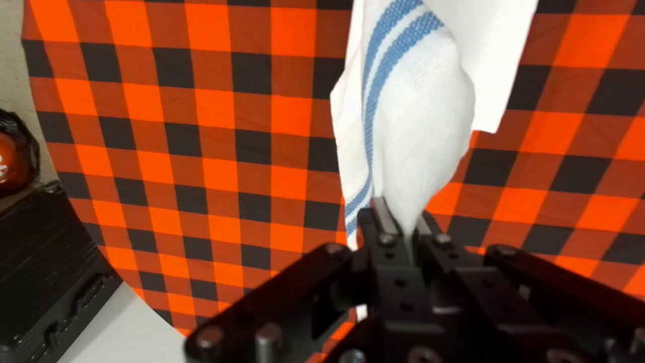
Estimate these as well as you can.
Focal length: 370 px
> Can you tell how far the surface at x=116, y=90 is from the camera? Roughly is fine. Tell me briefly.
Roughly 41cm.
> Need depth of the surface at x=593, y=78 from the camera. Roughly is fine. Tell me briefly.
About 31cm from the camera.
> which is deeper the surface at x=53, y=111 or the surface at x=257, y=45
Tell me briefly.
The surface at x=53, y=111, it's more distant.
